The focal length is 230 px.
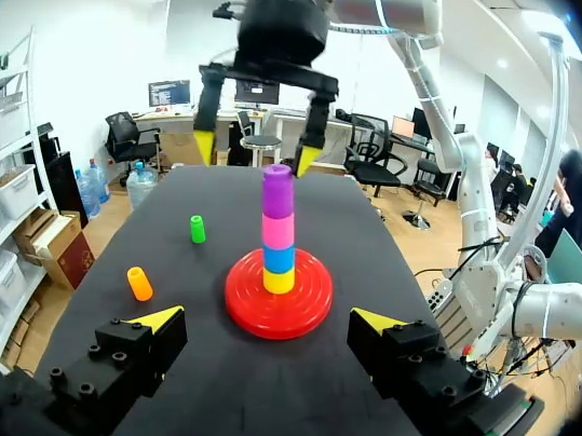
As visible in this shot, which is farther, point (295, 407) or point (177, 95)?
point (177, 95)

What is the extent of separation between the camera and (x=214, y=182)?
74.2 cm

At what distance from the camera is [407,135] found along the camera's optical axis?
8.543 ft

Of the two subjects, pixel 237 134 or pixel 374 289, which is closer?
pixel 374 289

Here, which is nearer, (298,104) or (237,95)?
(237,95)

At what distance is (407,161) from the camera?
296.9 centimetres

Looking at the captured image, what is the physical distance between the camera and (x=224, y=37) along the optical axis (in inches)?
89.65

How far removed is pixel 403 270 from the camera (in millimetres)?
454

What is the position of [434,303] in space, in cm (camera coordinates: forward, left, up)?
(47.1, -37.4, -21.4)

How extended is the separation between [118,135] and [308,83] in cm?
271.9

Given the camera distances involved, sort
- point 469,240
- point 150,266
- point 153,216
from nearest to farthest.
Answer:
point 150,266
point 469,240
point 153,216

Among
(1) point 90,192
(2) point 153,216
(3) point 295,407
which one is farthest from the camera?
(1) point 90,192

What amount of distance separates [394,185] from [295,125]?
1.56 meters

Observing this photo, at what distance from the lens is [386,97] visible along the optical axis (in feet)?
8.76

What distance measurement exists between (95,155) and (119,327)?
9.628 ft

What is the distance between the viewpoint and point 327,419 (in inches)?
7.66

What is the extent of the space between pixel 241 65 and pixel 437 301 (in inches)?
24.56

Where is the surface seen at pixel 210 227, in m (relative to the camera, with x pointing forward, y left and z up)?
(0.520, 0.193, -0.021)

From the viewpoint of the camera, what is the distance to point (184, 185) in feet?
2.33

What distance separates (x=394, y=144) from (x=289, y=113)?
1508 millimetres

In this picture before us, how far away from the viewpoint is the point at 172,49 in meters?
2.27

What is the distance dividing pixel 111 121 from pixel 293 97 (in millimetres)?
2309

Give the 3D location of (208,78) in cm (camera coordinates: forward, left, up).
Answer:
(17.1, 7.3, 13.0)
